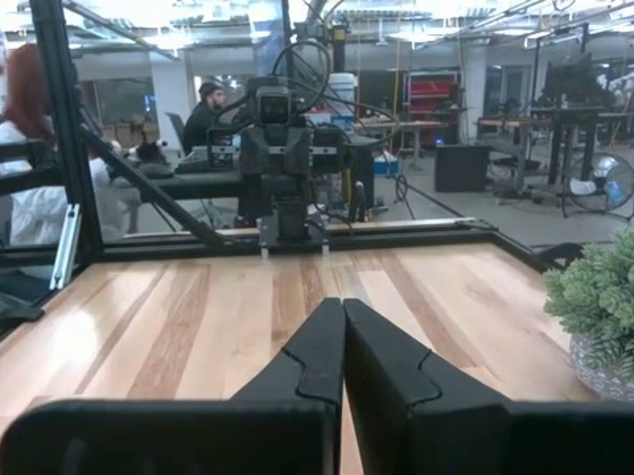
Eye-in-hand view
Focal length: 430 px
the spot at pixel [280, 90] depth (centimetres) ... 59.7
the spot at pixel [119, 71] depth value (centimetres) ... 364.3
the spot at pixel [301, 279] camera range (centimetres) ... 65.3
